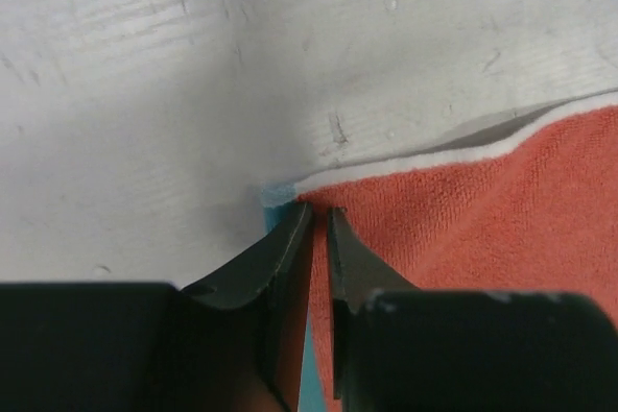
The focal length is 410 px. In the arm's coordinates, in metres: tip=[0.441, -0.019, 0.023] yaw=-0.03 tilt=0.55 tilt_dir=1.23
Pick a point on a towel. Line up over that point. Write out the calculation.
Towel: at (555, 206)
Going straight down, the gripper lands at: (317, 211)
Error right in the picture ≈ 0.102 m
Error up in the picture ≈ -0.008 m
Picture right, in the arm's axes = (cos(yaw), sin(yaw)) = (cos(-0.03), sin(-0.03)) = (1.000, -0.030)
Picture up, in the arm's axes = (-sin(yaw), cos(yaw)) = (0.030, 1.000)
Move = error right · picture right + error up · picture up = 0.102 · (1.000, -0.030) + (-0.008) · (0.030, 1.000) = (0.102, -0.011) m
Goal = tip + move = (0.441, -0.019) + (0.102, -0.011) = (0.543, -0.030) m
Length of the move = √(0.102² + (-0.011)²) = 0.103 m
Lined up to begin with (within 0.02 m)? 0.103 ≥ 0.02, so no
